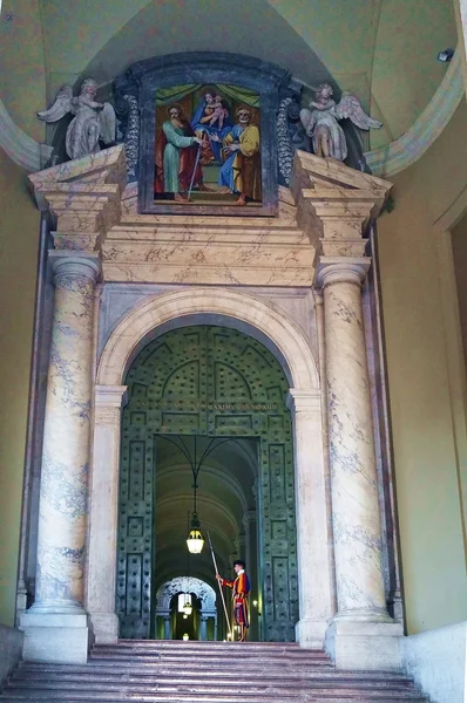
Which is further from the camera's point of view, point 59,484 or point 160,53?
point 160,53

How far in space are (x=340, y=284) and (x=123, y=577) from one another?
4.09 meters

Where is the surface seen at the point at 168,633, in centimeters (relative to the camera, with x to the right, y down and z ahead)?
(-231, 1003, 3409)

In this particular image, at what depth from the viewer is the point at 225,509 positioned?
20141 mm

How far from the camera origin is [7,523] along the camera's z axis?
9.77 metres

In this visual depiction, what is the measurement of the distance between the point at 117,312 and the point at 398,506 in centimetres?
391

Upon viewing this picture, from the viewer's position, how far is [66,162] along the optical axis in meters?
11.1

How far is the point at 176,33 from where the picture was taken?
1196cm

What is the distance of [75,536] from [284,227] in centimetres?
445

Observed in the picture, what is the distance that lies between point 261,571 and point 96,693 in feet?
10.6

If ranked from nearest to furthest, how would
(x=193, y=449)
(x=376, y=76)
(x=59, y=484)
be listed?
(x=59, y=484) < (x=376, y=76) < (x=193, y=449)

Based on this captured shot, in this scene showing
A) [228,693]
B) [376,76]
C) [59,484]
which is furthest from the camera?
[376,76]

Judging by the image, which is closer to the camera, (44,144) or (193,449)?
(44,144)

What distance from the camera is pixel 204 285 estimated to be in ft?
37.6

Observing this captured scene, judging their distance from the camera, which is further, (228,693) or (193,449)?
(193,449)

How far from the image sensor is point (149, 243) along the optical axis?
11453 mm

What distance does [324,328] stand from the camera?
1111cm

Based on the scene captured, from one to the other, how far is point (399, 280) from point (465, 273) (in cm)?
77

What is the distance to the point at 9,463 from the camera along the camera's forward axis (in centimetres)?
990

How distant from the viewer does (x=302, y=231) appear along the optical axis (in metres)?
11.6

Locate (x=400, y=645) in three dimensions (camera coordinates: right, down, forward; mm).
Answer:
(1605, 2821, 9211)

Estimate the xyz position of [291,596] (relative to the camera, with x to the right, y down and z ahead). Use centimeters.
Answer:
(65, 277, 1081)

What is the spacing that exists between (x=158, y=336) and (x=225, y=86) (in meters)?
3.38
